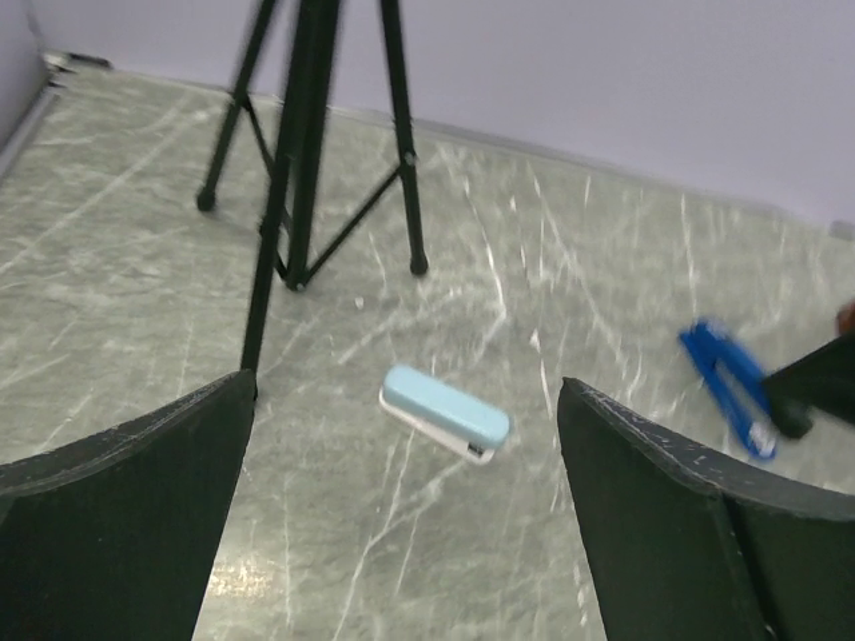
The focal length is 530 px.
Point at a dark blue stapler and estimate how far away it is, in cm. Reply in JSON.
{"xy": [714, 350], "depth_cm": 53.8}
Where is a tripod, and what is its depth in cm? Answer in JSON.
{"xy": [301, 123], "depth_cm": 28.0}
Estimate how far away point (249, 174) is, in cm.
54.5
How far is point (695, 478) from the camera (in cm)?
7.8
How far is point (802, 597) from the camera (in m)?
0.057
